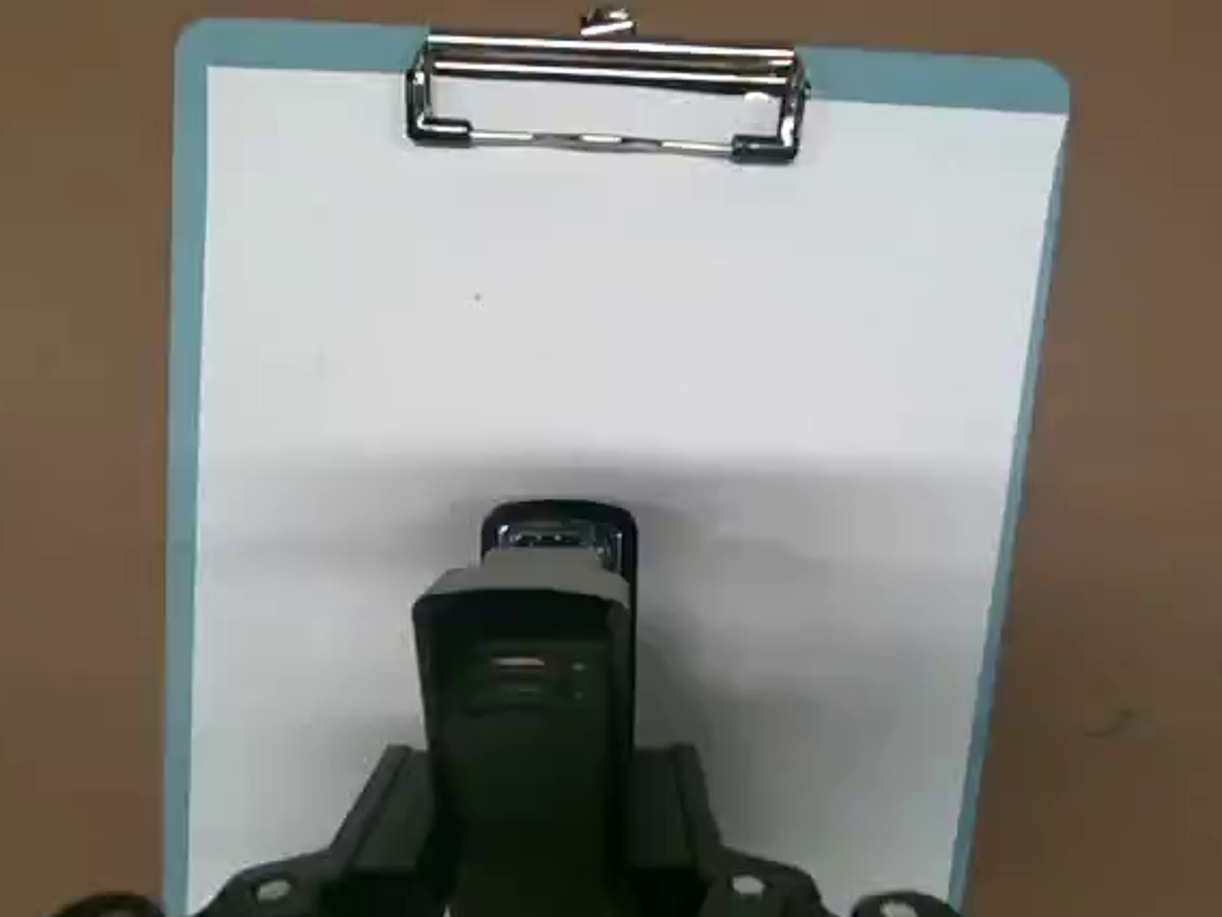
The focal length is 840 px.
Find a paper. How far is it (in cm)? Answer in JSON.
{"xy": [328, 367], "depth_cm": 21.6}
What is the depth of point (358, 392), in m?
0.22
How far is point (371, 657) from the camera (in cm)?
22.5
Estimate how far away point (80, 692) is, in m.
0.23
